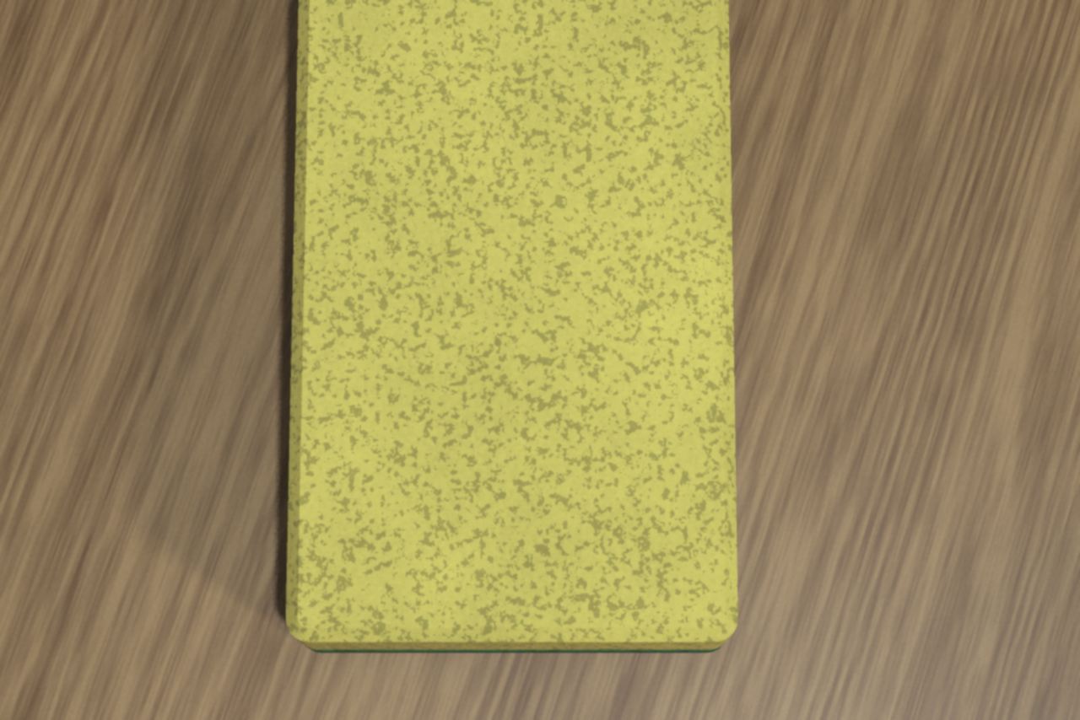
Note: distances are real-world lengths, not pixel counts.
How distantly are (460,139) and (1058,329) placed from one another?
0.107 metres

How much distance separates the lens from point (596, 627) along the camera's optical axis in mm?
377

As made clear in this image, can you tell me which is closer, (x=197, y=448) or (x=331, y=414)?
(x=331, y=414)

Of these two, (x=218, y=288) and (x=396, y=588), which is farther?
(x=218, y=288)

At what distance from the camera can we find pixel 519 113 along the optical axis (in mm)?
393

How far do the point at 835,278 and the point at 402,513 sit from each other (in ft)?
0.288

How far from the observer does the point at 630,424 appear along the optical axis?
383 millimetres

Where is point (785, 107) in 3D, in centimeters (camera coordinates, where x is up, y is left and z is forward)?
(4.4, -4.2, 42.0)

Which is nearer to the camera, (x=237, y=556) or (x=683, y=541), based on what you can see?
(x=683, y=541)

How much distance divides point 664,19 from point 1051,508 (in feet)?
0.341

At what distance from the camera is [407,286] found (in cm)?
38.8

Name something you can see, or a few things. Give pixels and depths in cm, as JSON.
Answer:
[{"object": "sponge", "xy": [512, 329], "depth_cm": 38.6}]

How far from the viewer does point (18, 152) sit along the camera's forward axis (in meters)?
0.419

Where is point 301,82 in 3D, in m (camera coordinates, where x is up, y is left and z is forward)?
(0.045, 0.039, 0.396)

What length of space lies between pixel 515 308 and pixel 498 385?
0.042 feet

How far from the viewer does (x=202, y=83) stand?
1.383ft

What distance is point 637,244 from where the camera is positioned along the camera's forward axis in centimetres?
38.9

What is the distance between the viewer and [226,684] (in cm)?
40.2
